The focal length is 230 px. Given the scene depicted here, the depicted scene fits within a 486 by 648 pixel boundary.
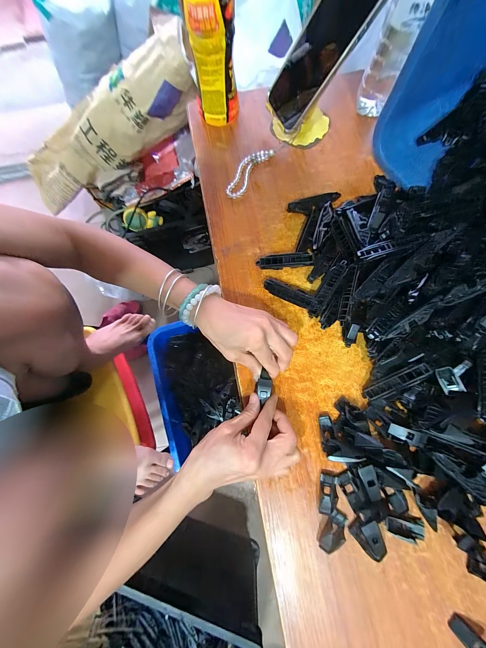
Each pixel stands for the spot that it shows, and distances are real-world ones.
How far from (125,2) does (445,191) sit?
3.767 ft

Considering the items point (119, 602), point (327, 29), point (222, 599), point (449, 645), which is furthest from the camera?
point (119, 602)

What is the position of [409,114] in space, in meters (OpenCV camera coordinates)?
(0.251, -0.315, 0.345)

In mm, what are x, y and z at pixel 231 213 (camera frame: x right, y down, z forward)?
(-19, -175, 363)

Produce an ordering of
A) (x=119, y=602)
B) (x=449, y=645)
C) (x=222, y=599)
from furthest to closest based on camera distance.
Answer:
(x=119, y=602)
(x=222, y=599)
(x=449, y=645)

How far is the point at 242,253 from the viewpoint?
344 mm

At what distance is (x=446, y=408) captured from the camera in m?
0.256

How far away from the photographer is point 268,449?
0.240 meters

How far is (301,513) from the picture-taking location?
26.7 centimetres

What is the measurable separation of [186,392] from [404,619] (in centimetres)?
52.6

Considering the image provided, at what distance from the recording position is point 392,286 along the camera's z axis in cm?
27.3

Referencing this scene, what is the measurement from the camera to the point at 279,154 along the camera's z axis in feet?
1.247

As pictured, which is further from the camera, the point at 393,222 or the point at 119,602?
the point at 119,602

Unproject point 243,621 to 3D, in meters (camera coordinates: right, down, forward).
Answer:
(0.002, 0.645, 0.494)

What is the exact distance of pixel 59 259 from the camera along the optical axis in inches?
11.24

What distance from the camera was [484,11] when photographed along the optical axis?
0.263 meters

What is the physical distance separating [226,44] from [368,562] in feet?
2.143

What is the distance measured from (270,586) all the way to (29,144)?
243.9 centimetres

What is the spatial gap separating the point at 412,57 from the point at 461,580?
0.599m

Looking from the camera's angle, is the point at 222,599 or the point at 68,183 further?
the point at 68,183

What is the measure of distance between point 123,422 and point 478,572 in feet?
1.845

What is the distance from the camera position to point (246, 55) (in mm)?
607

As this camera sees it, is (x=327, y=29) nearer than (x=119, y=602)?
Yes
